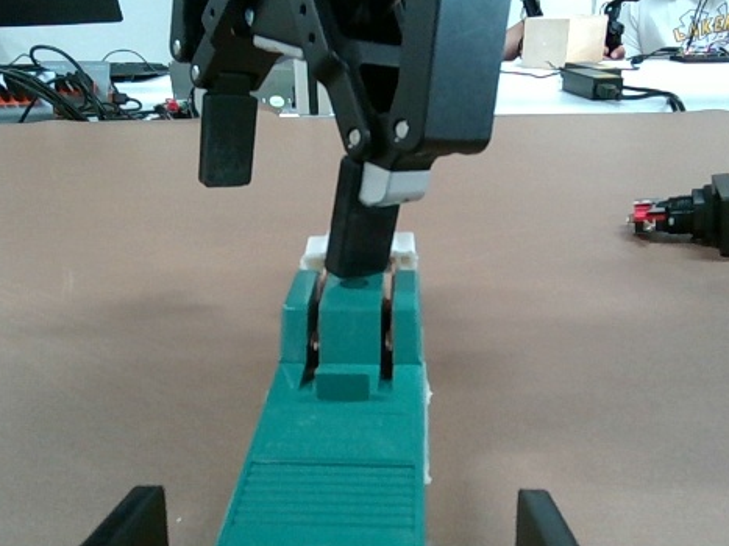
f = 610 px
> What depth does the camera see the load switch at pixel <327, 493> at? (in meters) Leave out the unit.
0.131
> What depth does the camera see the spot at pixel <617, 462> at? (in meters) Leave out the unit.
0.179
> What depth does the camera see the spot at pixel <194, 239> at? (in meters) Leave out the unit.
0.360
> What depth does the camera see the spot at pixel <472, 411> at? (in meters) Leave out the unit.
0.205
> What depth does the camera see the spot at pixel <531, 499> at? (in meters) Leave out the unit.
0.138
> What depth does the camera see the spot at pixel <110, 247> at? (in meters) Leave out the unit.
0.352
